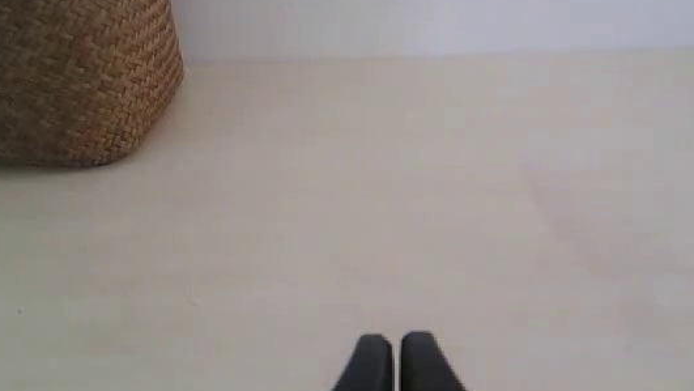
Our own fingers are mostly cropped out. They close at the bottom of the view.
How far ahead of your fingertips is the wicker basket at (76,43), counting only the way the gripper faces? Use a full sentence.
Along where the gripper points, the separation between its tips and the wicker basket at (76,43) is 34.5cm.

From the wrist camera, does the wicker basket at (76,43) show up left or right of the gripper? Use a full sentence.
For alignment with the wicker basket at (76,43), the direction of travel is left.

